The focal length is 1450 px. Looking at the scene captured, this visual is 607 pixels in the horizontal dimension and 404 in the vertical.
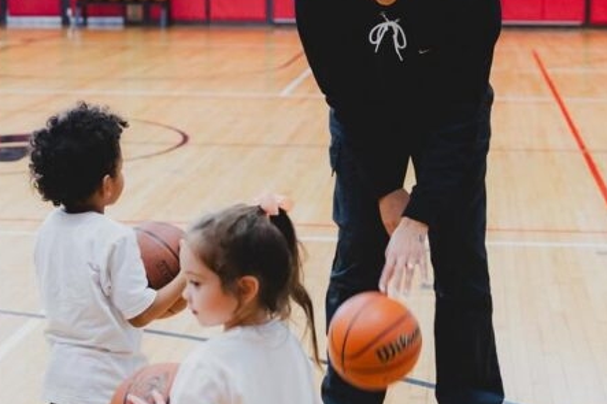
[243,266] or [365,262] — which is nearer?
[243,266]

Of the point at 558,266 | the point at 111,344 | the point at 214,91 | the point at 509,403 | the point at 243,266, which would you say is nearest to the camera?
the point at 243,266

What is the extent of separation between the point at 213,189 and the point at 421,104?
200 inches

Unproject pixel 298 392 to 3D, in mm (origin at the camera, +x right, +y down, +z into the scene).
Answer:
(-9, 330, 2516)

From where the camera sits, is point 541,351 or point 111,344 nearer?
point 111,344

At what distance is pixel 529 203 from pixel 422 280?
2.23 meters

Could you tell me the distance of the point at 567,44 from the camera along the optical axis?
19693mm

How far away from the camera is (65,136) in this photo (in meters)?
3.02

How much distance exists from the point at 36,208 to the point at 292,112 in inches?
181

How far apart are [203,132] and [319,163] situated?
1717 millimetres

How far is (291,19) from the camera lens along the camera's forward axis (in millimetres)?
22986

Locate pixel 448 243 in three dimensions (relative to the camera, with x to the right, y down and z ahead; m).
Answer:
(0.41, 0.12, 4.06)

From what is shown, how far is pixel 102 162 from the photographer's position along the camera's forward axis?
10.0ft

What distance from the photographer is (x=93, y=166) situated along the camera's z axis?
3.04m

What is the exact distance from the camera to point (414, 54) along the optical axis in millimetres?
3750

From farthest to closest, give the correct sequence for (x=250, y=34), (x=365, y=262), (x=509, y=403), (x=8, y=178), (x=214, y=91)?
(x=250, y=34) → (x=214, y=91) → (x=8, y=178) → (x=509, y=403) → (x=365, y=262)

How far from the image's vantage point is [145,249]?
11.3ft

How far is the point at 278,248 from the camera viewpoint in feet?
8.22

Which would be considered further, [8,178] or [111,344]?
[8,178]

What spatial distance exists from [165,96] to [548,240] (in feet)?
21.9

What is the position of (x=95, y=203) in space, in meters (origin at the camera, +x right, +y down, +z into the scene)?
(-0.44, 0.00, 3.10)

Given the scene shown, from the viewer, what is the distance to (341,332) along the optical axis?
3.28 meters

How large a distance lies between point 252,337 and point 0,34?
63.6 feet
